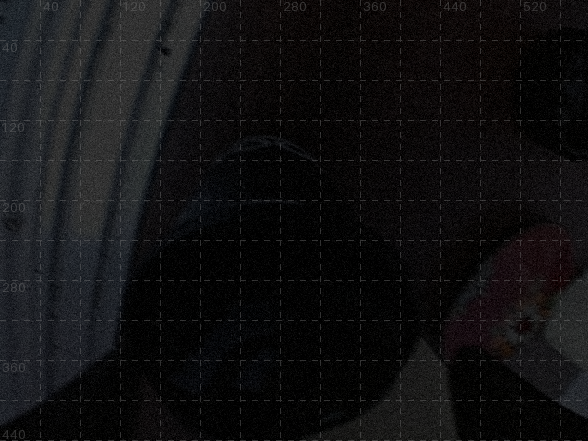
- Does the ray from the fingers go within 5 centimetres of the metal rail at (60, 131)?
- nope
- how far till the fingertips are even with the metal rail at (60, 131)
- about 10.1 centimetres
